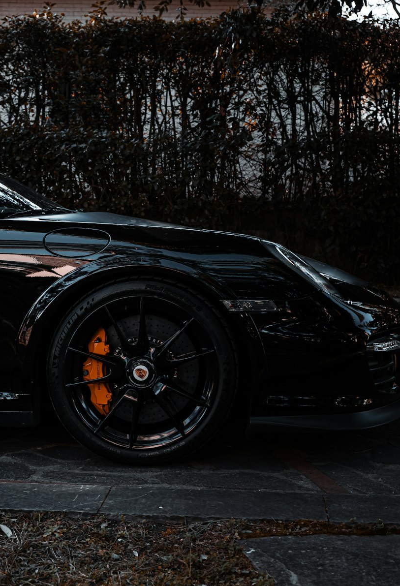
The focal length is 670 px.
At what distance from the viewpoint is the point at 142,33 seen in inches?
275

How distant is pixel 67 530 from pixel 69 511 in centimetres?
13

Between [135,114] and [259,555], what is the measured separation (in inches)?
233

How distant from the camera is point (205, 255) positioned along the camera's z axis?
9.12ft

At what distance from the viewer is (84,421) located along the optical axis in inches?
108

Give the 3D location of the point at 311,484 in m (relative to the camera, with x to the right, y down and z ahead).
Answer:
(0.44, 0.75, 2.65)

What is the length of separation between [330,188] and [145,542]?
219 inches

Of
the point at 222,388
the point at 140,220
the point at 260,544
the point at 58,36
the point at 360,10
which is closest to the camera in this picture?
the point at 260,544

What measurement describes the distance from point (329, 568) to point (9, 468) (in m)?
1.42

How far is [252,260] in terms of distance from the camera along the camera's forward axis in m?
2.79

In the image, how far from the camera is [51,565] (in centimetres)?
192

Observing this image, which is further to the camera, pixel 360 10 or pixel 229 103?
pixel 229 103

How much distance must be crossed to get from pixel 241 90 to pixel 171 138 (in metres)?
0.95

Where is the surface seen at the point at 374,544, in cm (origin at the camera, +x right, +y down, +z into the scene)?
(54, 78, 210)

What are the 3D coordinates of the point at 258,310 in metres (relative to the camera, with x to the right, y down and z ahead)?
(0.23, 0.07, 2.70)

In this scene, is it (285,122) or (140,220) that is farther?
(285,122)

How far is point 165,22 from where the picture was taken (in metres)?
7.02

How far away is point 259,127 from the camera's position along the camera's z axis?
725 cm

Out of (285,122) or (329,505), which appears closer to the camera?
(329,505)

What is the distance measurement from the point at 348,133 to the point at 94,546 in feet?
18.9

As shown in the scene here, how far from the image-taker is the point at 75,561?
193 cm

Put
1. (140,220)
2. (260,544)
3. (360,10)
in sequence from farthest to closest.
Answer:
1. (360,10)
2. (140,220)
3. (260,544)

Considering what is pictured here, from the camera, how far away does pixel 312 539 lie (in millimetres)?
2131
